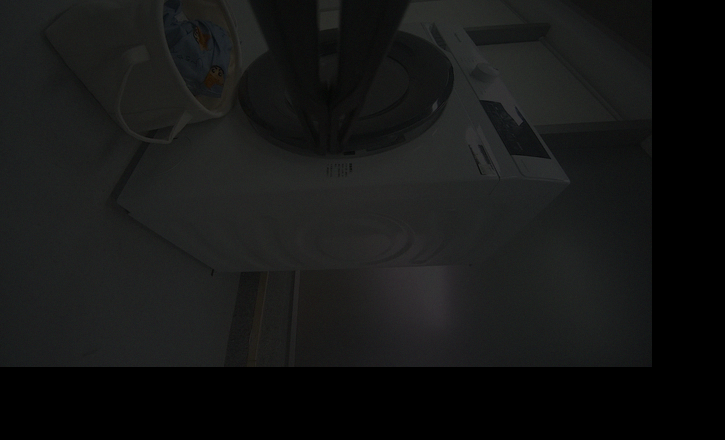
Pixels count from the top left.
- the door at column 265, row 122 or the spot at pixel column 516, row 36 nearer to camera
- The door at column 265, row 122
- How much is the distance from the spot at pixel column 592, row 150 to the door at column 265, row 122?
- ~1.965 m
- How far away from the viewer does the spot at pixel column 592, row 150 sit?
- ~1.447 m
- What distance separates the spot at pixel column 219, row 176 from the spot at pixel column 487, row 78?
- ~0.619 m
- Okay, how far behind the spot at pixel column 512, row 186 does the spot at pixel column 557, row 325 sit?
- ~0.633 m
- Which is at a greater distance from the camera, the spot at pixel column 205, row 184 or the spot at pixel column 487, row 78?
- The spot at pixel column 487, row 78
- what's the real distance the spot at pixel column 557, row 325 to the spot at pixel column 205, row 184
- ~1.518 m
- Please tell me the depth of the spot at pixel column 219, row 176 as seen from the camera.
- ~0.477 m
